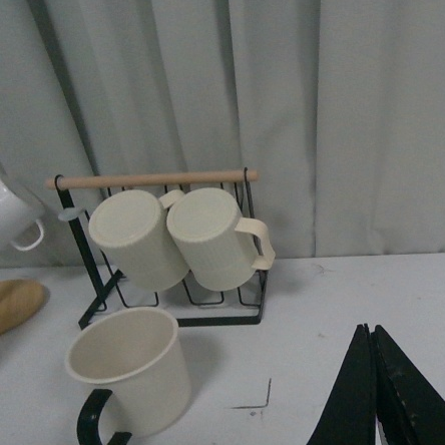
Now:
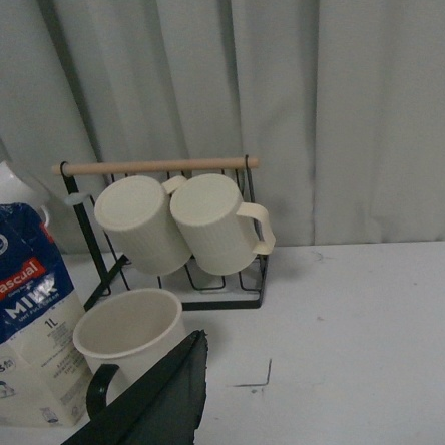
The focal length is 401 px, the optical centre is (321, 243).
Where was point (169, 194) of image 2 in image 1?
[166, 209]
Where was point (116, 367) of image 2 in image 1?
[109, 392]
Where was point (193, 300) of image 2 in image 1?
[191, 316]
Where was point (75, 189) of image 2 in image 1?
[70, 204]
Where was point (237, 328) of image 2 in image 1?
[235, 345]
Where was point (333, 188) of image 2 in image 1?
[334, 200]
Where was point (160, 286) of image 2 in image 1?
[157, 301]
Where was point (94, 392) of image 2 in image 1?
[86, 419]
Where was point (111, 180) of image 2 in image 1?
[108, 194]
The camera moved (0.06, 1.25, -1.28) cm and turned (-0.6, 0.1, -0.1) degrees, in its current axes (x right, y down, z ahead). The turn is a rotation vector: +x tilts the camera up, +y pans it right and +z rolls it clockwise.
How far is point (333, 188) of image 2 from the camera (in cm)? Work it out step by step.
In image 1: (334, 200)
Lens distortion: small
Corrected for the turn = (334, 200) rotated by (0.6, -0.1, 0.1) degrees = (333, 196)
Disparity in y = 196 - 188 = 8 px, too small to triangulate
Estimated depth ≈ 56.7 cm
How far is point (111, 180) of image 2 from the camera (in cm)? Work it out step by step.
In image 1: (108, 194)
Lens distortion: small
Corrected for the turn = (108, 194) rotated by (0.6, -0.1, 0.1) degrees = (107, 189)
Disparity in y = 189 - 180 = 9 px, too small to triangulate
Estimated depth ≈ 51.1 cm
